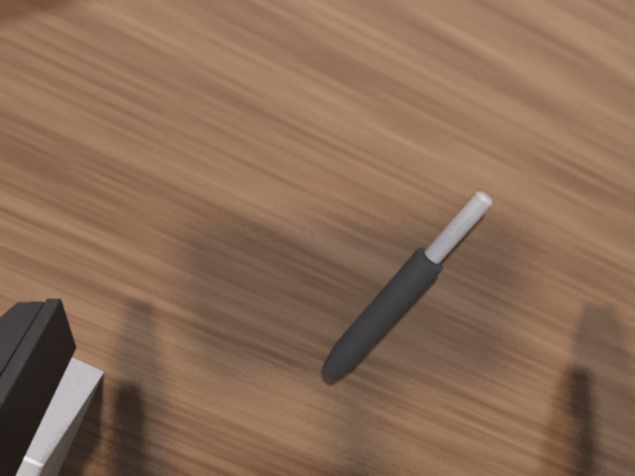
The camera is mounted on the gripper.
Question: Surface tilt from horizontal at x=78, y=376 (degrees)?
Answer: 90 deg

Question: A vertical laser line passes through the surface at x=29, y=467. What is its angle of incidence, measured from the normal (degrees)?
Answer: 1 deg

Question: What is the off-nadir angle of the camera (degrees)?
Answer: 29 deg

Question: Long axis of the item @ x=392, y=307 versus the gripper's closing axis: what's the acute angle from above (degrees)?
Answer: 58 deg

